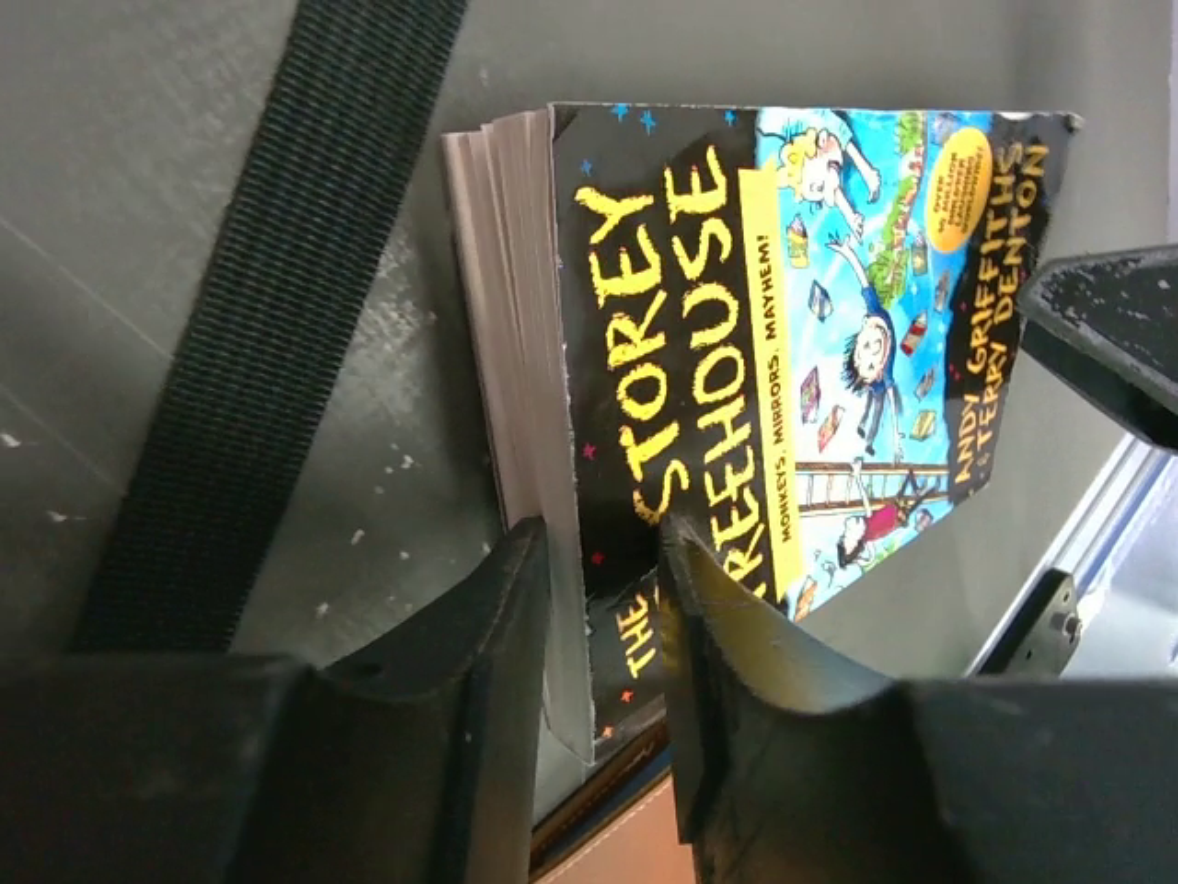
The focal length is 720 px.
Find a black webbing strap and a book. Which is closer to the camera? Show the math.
Black webbing strap: at (345, 118), depth ≈ 11.9 cm
Book: at (746, 321), depth ≈ 15.0 cm
Depths: 11.9 < 15.0
Answer: black webbing strap
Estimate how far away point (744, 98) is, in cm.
17.0
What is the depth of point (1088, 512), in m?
0.40
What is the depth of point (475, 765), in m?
0.07
